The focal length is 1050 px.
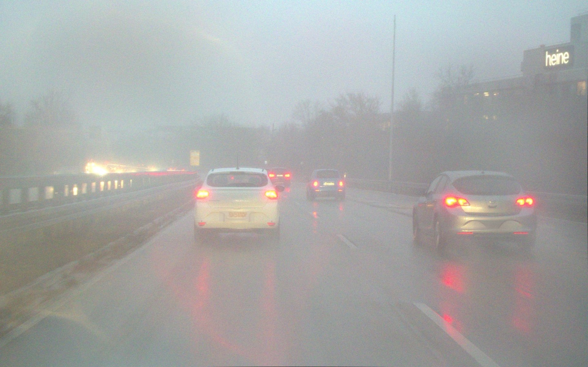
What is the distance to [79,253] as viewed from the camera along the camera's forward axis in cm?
1710

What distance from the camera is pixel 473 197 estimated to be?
1788 cm

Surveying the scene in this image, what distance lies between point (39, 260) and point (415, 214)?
6393 millimetres

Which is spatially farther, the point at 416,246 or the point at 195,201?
the point at 195,201

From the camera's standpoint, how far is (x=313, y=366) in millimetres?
8250

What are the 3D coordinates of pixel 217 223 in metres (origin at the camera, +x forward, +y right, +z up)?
(19.73, -1.40, -0.82)

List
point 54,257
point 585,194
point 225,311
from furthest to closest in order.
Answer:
point 225,311 > point 585,194 > point 54,257

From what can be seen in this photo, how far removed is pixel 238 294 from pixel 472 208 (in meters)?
4.74

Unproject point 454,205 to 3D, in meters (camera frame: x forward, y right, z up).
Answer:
(17.69, 2.74, -0.42)

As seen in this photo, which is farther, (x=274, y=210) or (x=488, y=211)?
(x=274, y=210)

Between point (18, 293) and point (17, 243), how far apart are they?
530 centimetres

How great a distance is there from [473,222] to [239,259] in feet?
14.9

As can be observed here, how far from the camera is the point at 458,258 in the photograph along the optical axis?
58.6 feet

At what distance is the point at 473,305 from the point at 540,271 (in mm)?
1251

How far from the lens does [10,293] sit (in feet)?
38.2

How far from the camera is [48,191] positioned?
18698 millimetres

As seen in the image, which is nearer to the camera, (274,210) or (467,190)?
(467,190)

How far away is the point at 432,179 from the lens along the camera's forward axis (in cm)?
1783

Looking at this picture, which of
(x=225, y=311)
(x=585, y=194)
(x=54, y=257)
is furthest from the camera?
(x=225, y=311)

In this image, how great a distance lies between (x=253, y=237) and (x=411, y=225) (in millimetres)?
3301

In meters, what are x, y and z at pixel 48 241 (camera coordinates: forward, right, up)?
(18.30, -4.25, -1.08)

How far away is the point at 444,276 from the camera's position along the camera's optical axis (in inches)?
700

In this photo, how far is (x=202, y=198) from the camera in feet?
64.7
